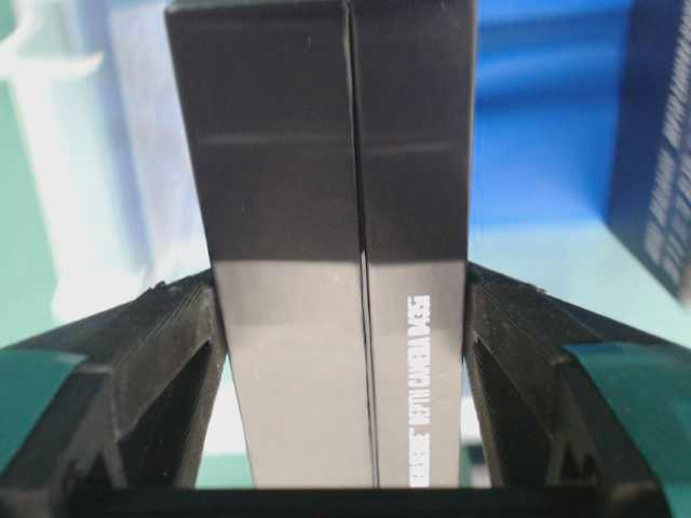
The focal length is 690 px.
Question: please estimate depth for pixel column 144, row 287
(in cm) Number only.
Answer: 22.6

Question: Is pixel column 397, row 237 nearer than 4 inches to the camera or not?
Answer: no

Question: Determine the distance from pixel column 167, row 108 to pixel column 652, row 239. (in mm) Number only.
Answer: 208

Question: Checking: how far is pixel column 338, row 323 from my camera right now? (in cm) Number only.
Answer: 14.9

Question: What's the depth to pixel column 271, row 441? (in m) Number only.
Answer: 0.161

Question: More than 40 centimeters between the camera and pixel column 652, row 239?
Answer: no

